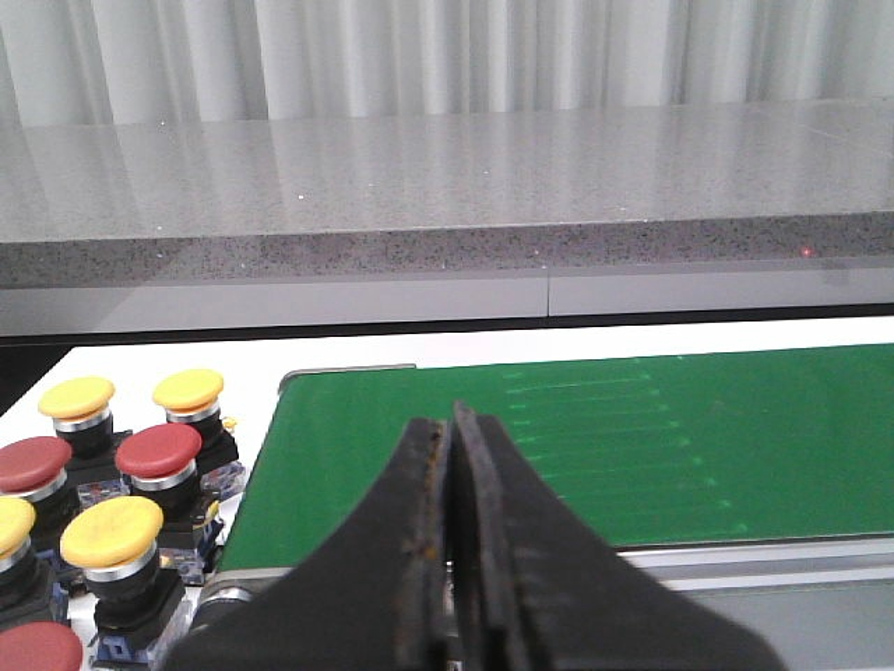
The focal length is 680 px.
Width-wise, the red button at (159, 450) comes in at 1.5 inches.
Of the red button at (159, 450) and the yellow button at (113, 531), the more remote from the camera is the red button.
